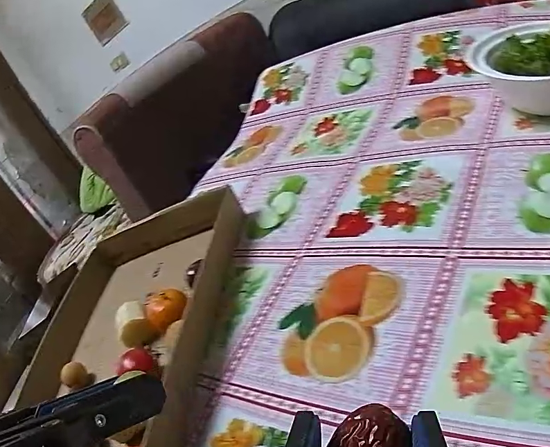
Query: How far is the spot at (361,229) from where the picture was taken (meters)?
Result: 0.316
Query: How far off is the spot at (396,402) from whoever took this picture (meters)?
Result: 0.191
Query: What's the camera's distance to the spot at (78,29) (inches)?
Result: 94.7
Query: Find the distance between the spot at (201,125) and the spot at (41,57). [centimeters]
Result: 210.3
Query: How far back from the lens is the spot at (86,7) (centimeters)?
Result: 225.6
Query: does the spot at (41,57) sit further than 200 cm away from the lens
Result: Yes.
